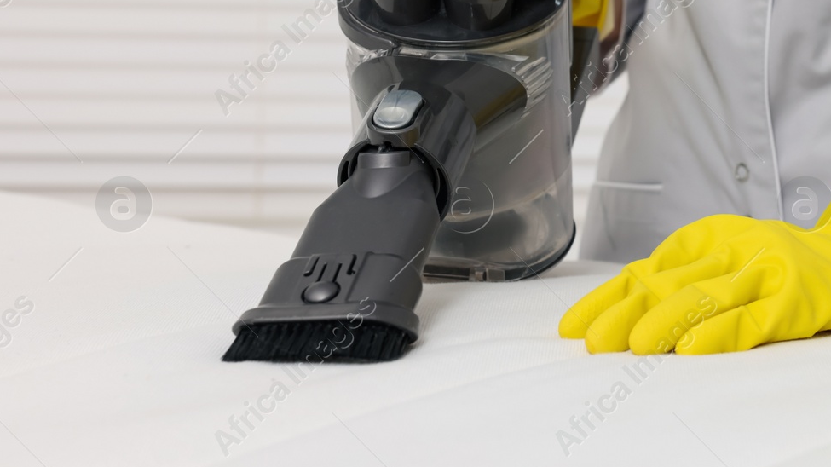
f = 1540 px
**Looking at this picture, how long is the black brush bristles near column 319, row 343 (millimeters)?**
In the real world, the longest dimension of the black brush bristles near column 319, row 343 is about 90 mm.

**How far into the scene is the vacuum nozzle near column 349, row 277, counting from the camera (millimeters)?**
From the viewpoint of this photo, the vacuum nozzle near column 349, row 277 is 749 mm away.

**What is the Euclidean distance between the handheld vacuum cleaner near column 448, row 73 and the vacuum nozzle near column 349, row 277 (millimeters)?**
The segment joining the handheld vacuum cleaner near column 448, row 73 and the vacuum nozzle near column 349, row 277 has a length of 135 mm.

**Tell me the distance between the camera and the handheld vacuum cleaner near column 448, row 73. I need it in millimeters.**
The z-distance from the camera to the handheld vacuum cleaner near column 448, row 73 is 836 mm.

